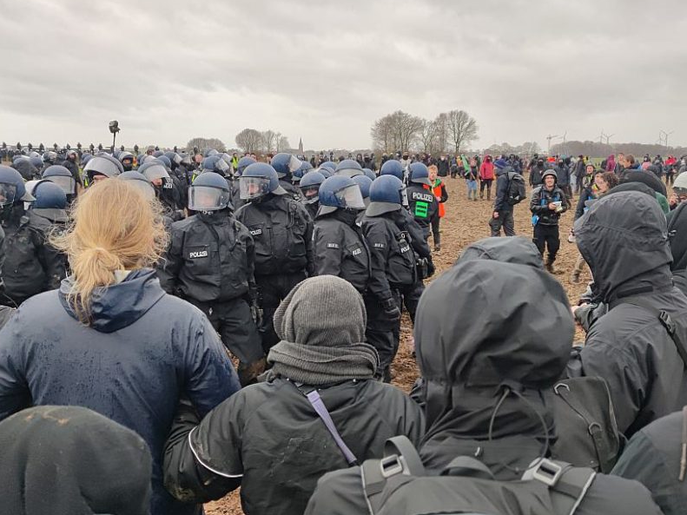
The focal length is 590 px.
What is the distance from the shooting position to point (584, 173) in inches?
1107

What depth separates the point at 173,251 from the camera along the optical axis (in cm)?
568

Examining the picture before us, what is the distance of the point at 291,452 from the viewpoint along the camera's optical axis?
2.05 metres

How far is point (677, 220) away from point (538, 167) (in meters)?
25.6

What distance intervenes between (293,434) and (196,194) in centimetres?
416

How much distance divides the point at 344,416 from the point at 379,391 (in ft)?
0.61

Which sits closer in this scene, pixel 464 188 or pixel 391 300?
pixel 391 300

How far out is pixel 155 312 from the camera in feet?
7.78

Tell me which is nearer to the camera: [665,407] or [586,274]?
[665,407]

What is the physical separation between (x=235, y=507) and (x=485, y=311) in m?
4.04

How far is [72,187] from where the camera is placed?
9.51 meters

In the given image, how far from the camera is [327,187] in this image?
6321mm

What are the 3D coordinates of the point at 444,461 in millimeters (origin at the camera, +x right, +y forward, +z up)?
(228, 1316, -462)

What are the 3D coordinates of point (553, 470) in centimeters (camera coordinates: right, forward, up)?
(44, 121, -44)

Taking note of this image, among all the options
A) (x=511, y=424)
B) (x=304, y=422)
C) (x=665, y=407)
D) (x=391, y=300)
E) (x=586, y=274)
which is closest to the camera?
(x=511, y=424)

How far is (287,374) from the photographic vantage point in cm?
212

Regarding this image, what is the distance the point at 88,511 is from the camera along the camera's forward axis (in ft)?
3.85

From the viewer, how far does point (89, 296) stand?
2.24 meters

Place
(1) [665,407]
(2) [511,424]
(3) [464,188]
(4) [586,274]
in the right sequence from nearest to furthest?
(2) [511,424] → (1) [665,407] → (4) [586,274] → (3) [464,188]

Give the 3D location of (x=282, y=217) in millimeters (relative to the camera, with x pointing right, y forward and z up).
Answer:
(-683, 6697, 444)

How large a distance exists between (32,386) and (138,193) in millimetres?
882

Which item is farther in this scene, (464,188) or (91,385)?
(464,188)

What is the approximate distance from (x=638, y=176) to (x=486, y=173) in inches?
863
